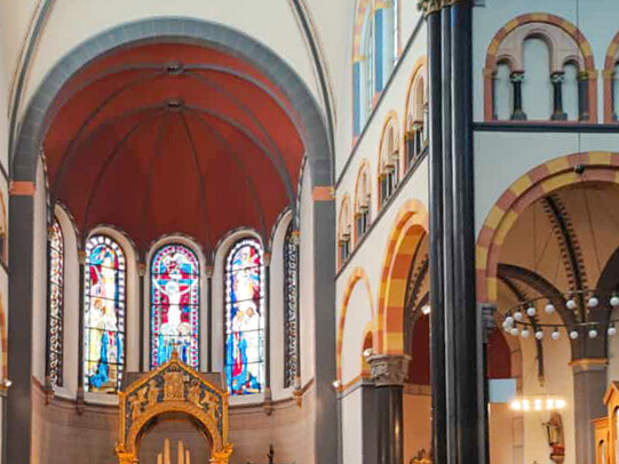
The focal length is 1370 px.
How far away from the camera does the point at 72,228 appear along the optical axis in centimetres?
4279

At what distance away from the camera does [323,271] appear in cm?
3369

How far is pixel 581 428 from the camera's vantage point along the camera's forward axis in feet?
90.2

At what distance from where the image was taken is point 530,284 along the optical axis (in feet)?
92.6

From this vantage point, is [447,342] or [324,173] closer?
[447,342]

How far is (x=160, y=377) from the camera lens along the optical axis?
39.6m

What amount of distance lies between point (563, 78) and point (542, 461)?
1202 cm

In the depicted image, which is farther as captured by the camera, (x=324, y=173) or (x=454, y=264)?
(x=324, y=173)

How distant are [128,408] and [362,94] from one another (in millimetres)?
13988

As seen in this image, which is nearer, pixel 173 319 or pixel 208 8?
pixel 208 8

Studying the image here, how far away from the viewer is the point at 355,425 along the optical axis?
31.0m

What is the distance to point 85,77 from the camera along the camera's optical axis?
34965 millimetres

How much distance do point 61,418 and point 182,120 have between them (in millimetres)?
9833

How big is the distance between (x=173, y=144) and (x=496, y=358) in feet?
45.8

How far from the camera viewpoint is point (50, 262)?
4029 cm

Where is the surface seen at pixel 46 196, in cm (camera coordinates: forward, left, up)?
(3912, 755, 104)

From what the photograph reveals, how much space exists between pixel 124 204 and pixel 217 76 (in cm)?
751

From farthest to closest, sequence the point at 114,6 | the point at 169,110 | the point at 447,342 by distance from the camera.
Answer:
the point at 169,110 > the point at 114,6 > the point at 447,342

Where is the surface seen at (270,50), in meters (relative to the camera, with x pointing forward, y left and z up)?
(33.73, 0.96, 4.42)

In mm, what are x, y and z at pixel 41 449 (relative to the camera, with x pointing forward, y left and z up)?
(37802, 7462, -6082)

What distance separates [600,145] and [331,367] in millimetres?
13591

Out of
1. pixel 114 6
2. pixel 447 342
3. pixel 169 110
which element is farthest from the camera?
pixel 169 110

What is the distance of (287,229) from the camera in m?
43.5
